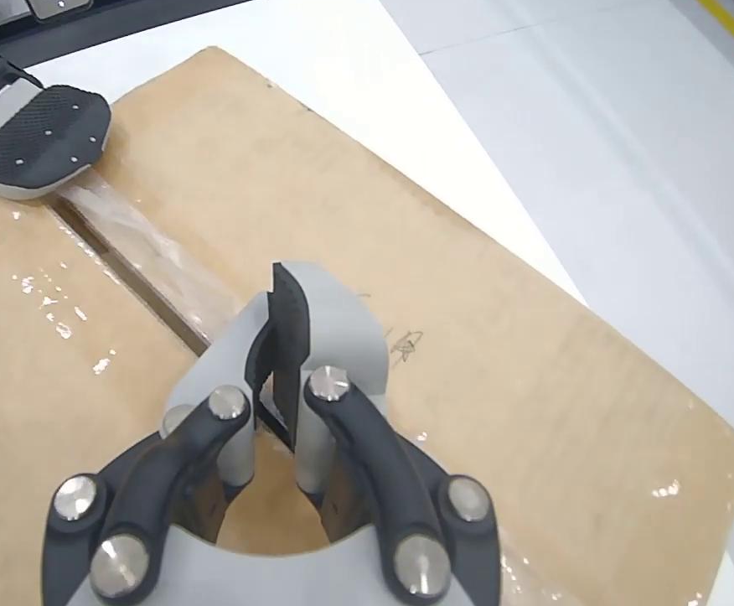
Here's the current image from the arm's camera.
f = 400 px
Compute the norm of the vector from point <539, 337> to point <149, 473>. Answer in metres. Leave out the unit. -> 0.151
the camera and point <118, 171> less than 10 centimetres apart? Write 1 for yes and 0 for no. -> 0
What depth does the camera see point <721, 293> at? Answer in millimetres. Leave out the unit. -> 1076
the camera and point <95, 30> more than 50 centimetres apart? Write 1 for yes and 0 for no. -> 1
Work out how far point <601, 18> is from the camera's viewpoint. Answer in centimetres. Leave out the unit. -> 131.1
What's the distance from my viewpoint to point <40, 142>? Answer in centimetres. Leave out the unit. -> 13.8
